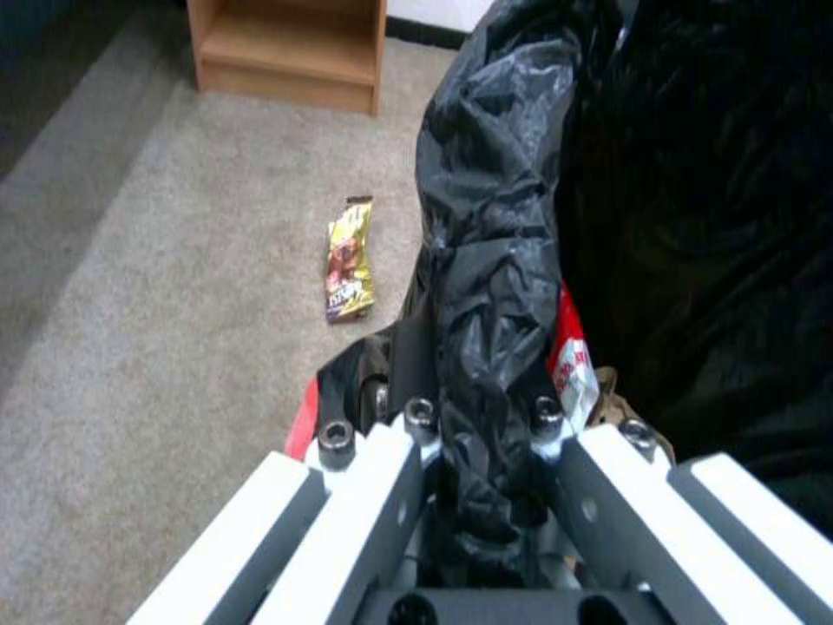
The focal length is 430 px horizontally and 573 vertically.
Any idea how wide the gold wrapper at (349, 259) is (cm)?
6.9 centimetres

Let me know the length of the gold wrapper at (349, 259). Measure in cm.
18.6 centimetres

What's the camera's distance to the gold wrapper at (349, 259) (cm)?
67.9 centimetres

